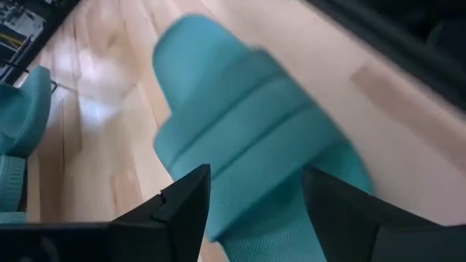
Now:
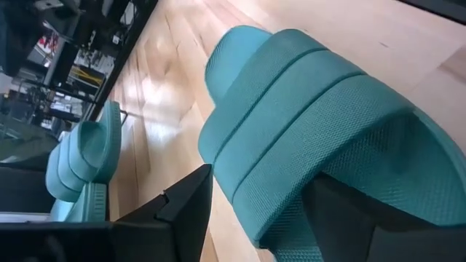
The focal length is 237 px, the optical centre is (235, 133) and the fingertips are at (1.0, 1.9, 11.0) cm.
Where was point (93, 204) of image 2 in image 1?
[7, 178]
